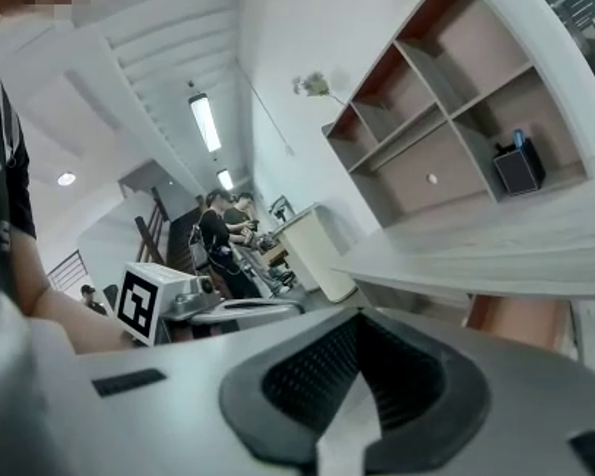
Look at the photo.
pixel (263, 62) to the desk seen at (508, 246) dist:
1337 millimetres
